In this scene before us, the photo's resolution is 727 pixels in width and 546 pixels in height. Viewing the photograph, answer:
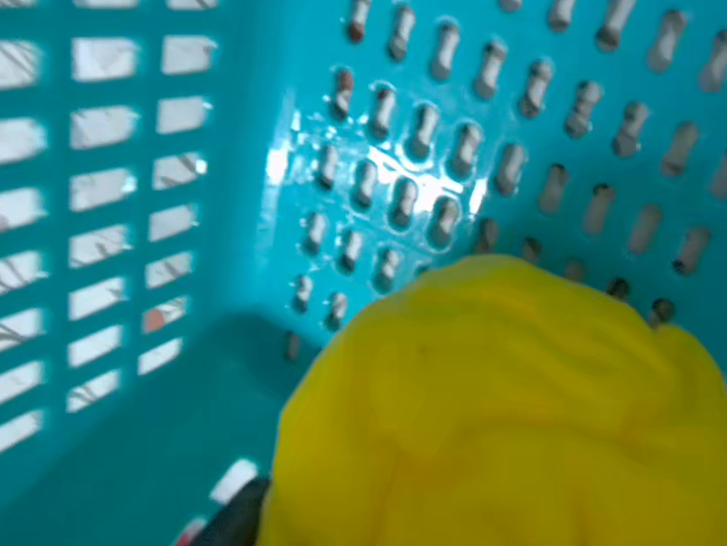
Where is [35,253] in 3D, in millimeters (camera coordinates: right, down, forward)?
(-51, -4, 112)

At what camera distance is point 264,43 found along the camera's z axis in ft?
0.391

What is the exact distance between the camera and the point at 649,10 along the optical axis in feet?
0.272

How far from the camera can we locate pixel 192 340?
15.0 centimetres

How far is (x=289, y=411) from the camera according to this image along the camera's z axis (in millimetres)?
87

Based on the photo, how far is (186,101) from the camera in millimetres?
119

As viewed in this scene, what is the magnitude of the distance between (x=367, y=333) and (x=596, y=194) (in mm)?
49

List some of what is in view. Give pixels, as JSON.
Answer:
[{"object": "bumpy yellow lemon", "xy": [501, 380]}]

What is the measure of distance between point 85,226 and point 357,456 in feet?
0.218

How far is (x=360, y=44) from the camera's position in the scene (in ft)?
0.362

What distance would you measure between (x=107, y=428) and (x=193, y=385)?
0.017m

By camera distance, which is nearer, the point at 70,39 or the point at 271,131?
the point at 70,39

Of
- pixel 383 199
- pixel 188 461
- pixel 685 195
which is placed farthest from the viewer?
pixel 188 461

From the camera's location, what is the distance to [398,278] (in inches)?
5.07

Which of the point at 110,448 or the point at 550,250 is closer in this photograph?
the point at 550,250

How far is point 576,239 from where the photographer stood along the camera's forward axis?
0.105 metres

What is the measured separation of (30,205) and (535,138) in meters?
0.084

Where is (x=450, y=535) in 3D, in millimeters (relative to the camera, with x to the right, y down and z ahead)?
(11, 28, 71)
